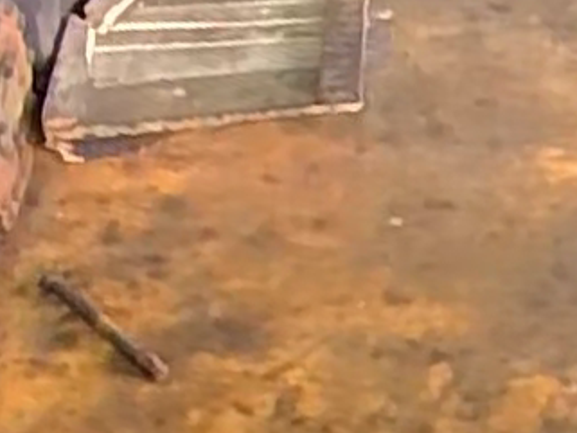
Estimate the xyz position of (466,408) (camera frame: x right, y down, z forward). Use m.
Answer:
(0.160, 0.173, 1.108)

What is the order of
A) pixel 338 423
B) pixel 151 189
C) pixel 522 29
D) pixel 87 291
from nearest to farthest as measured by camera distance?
pixel 338 423
pixel 87 291
pixel 151 189
pixel 522 29

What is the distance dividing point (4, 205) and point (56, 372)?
0.190 m

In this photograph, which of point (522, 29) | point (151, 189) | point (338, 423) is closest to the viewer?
point (338, 423)

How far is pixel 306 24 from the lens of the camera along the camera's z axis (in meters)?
1.364

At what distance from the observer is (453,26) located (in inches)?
60.18

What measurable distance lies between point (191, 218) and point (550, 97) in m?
0.465

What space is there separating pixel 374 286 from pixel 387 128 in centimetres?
23.2

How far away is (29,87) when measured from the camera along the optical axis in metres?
1.278

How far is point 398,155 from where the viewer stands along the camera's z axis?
135.9 centimetres

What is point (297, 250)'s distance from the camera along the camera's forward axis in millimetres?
1258

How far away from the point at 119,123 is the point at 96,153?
131 millimetres

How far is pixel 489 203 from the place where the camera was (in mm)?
1318

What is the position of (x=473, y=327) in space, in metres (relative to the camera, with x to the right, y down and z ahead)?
(0.180, 0.108, 1.191)

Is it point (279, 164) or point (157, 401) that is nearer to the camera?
point (157, 401)

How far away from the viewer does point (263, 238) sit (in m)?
1.260

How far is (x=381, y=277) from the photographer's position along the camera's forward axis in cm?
123.5

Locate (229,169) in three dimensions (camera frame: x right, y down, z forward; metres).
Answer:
(-0.065, -0.052, 1.353)

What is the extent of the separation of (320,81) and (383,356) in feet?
0.941

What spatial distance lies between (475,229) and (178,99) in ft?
1.117

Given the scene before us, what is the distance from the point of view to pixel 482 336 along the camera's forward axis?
118.5cm

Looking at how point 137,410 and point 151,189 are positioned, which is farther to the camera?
point 151,189

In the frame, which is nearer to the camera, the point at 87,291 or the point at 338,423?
the point at 338,423
